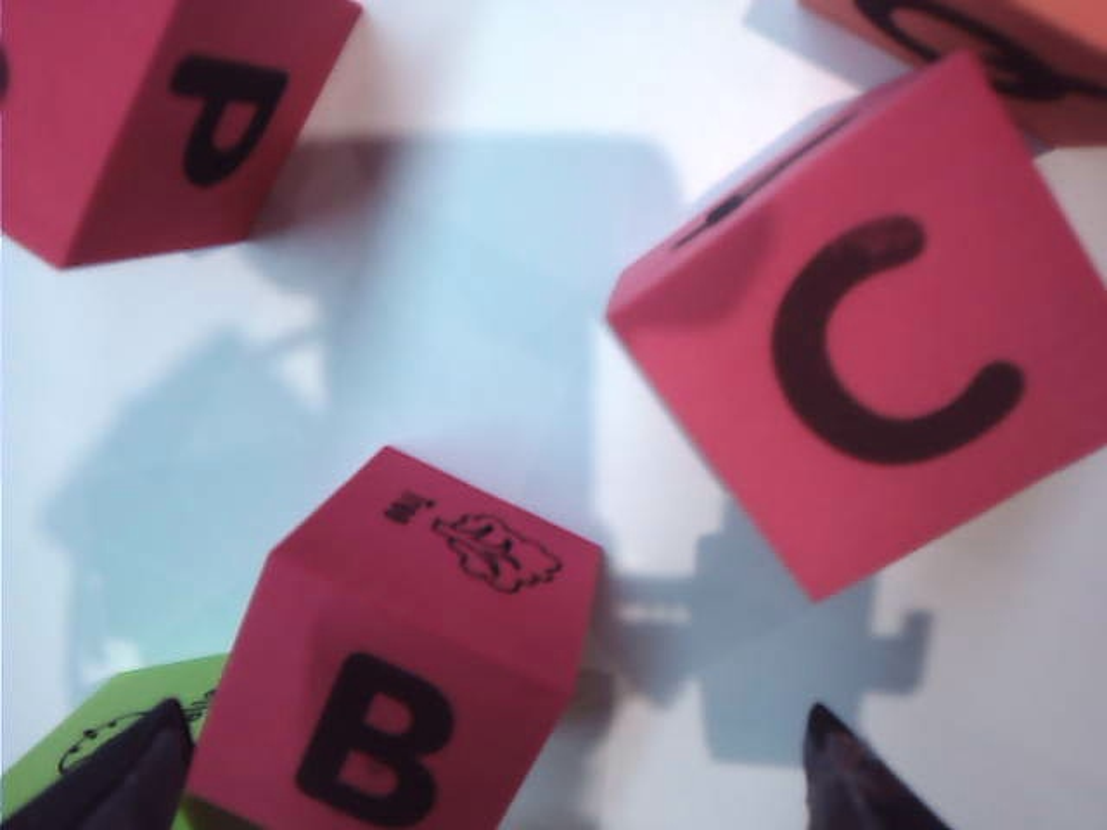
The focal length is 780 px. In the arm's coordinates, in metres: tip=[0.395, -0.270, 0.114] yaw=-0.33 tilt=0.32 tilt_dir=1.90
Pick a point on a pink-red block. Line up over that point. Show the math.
Pink-red block: at (870, 336)
Where the gripper would land: (553, 598)
Error right in the picture ≈ 0.041 m
Error up in the picture ≈ 0.047 m
Picture right, in the arm's axes = (cos(yaw), sin(yaw)) = (cos(-0.33), sin(-0.33)) = (0.946, -0.324)
Picture up, in the arm's axes = (-sin(yaw), cos(yaw)) = (0.324, 0.946)
Move = error right × picture right + error up × picture up = 0.041 × (0.946, -0.324) + 0.047 × (0.324, 0.946) = (0.054, 0.031) m
Target = tip + move = (0.395, -0.270) + (0.054, 0.031) = (0.449, -0.239) m
Distance to move = √(0.054² + 0.031²) = 0.062 m
Lined up to begin with (within 0.02 m)? 0.062 ≥ 0.02, so no
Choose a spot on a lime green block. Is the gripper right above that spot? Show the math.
Lime green block: at (121, 701)
Where the gripper would land: (553, 598)
Error right in the picture ≈ -0.101 m
Error up in the picture ≈ -0.046 m
Picture right, in the arm's axes = (cos(yaw), sin(yaw)) = (cos(-0.33), sin(-0.33)) = (0.946, -0.324)
Picture up, in the arm's axes = (-sin(yaw), cos(yaw)) = (0.324, 0.946)
Move = error right × picture right + error up × picture up = -0.101 × (0.946, -0.324) + (-0.046) × (0.324, 0.946) = (-0.110, -0.011) m
Target = tip + move = (0.395, -0.270) + (-0.110, -0.011) = (0.285, -0.281) m
Distance to move = √((-0.110)² + (-0.011)²) = 0.111 m
Lined up (within 0.02 m)? 0.111 ≥ 0.02, so no
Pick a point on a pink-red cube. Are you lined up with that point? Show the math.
Pink-red cube: at (156, 113)
Where the gripper would land: (553, 598)
Error right in the picture ≈ -0.053 m
Error up in the picture ≈ 0.073 m
Picture right, in the arm's axes = (cos(yaw), sin(yaw)) = (cos(-0.33), sin(-0.33)) = (0.946, -0.324)
Picture up, in the arm's axes = (-sin(yaw), cos(yaw)) = (0.324, 0.946)
Move = error right × picture right + error up × picture up = -0.053 × (0.946, -0.324) + 0.073 × (0.324, 0.946) = (-0.026, 0.086) m
Target = tip + move = (0.395, -0.270) + (-0.026, 0.086) = (0.369, -0.184) m
Distance to move = √((-0.026)² + 0.086²) = 0.090 m
Lined up (within 0.02 m)? 0.090 ≥ 0.02, so no
